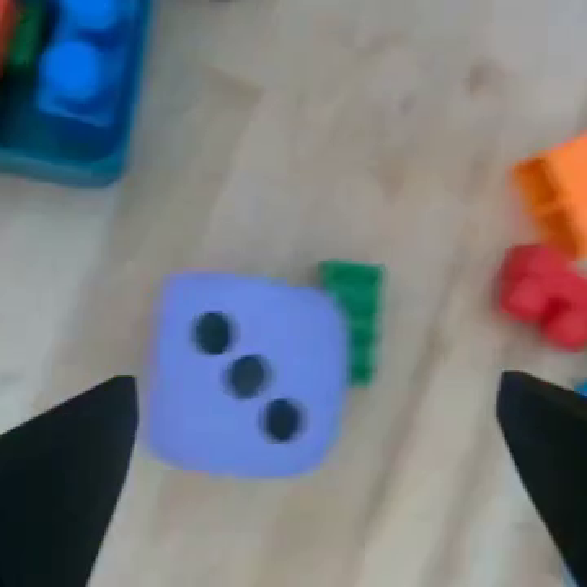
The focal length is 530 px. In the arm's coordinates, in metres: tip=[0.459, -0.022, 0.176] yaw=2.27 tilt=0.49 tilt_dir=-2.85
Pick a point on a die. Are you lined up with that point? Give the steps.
Die: at (243, 375)
Spot straight below the gripper: (240, 372)
Offset right in the image ≈ 0.001 m
Offset up in the image ≈ -0.001 m
Image right, in the arm's axes = (cos(yaw), sin(yaw)) = (cos(2.27), sin(2.27)) = (-0.644, 0.765)
Image up, in the arm's axes = (-sin(yaw), cos(yaw)) = (-0.765, -0.644)
Move = offset right × image right + offset up × image up = 0.001 × (-0.644, 0.765) + (-0.001) × (-0.765, -0.644) = (0.000, 0.001) m
Target = tip + move = (0.459, -0.022) + (0.000, 0.001) = (0.459, -0.021) m
Length of the move = √(0.000² + 0.001²) = 0.001 m
Lined up (within 0.02 m)? 0.001 < 0.02, so yes
